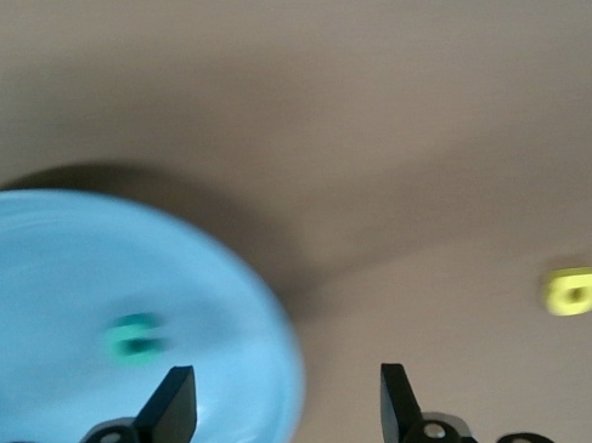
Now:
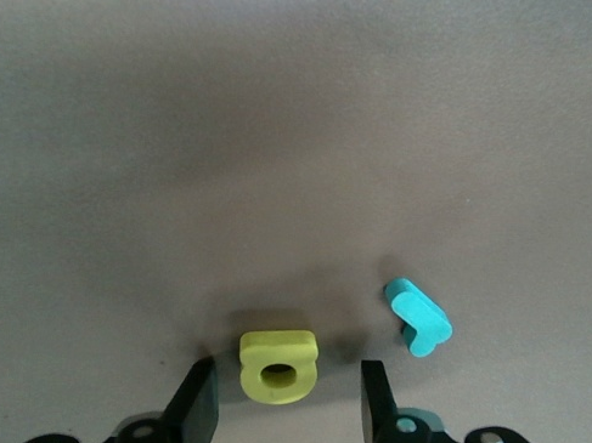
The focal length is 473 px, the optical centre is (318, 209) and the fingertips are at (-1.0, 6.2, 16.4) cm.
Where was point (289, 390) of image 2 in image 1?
[578, 305]
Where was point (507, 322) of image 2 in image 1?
out of view
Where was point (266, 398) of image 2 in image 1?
[562, 311]
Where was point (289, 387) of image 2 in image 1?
[579, 303]
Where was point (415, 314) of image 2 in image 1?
out of view
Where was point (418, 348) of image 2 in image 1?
out of view
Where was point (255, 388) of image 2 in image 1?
[555, 305]
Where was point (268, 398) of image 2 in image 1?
[563, 311]
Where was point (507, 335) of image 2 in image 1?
out of view
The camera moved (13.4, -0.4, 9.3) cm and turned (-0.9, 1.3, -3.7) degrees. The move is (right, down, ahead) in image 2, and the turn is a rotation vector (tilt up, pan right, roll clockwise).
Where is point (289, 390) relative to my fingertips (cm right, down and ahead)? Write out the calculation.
Same point in image 1: (578, 305)
Lens distortion: small
Without the rotation = (578, 305) rotated by (0.9, -1.3, 3.7) degrees = (557, 312)
Parallax in x = 557 - 289 = 268 px
Pixels from centre = 557 - 318 = 239 px
Depth = (focal length * move right - pixels from centre * move ahead) / parallax = (473 * 13.4 - 239 * 9.3) / 268 = (6338.2 - 2222.7) / 268 = 4115.5 / 268 = 15.4 cm
Right of the camera = (x - centre x) * depth / focal length = (289 - 318) * 15.4 / 473 = -0.9 cm
Down from the camera = (y - centre y) * depth / focal length = (390 - 209) * 15.4 / 473 = 5.9 cm
Offset = (right, down, depth) - fingertips = (-0.9, 5.9, 15.4) - (-1.0, 6.2, 16.4) = (0.1, -0.3, -1.0) cm
Between the fingers? yes
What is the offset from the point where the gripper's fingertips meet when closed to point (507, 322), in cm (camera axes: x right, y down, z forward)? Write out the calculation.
Same point in image 1: out of view, so can't triangulate
Depth: about 15.8 cm
Right of the camera = (x - centre x) * depth / focal length = (507 - 318) * 15.8 / 473 = 6.3 cm
Down from the camera = (y - centre y) * depth / focal length = (322 - 209) * 15.8 / 473 = 3.8 cm
Offset = (right, down, depth) - fingertips = (6.3, 3.8, 15.8) - (-1.0, 6.2, 16.4) = (7.3, -2.4, -0.6) cm
Between the fingers? no
